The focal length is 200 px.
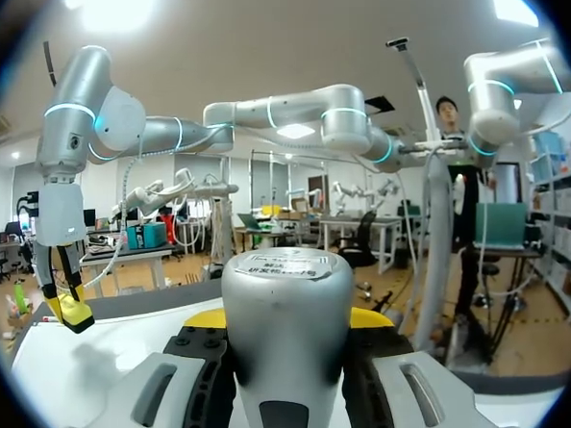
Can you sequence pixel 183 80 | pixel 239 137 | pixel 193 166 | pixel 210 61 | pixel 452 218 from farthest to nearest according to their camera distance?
pixel 193 166 → pixel 239 137 → pixel 183 80 → pixel 210 61 → pixel 452 218

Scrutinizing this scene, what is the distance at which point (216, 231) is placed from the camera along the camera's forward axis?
2.109m

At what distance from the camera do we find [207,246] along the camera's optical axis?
4217mm

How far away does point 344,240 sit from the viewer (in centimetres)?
334.1

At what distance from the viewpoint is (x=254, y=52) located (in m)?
1.670

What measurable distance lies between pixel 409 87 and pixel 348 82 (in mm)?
897

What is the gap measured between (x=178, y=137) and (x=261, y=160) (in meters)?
4.703

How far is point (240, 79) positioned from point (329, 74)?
3.694ft

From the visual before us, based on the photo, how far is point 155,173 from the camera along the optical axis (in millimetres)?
4071

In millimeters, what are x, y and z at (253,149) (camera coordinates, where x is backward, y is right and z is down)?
(-4688, -778, -1550)

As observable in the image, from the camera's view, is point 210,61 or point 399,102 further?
point 399,102

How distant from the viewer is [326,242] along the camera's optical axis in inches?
138.29

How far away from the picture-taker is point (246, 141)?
4423 mm

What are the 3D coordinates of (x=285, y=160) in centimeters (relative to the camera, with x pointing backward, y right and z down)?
(-486.0, -1.6, -131.6)

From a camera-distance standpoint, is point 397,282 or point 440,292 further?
point 397,282

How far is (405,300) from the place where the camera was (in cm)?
165.1

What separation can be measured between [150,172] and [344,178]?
479.1 cm
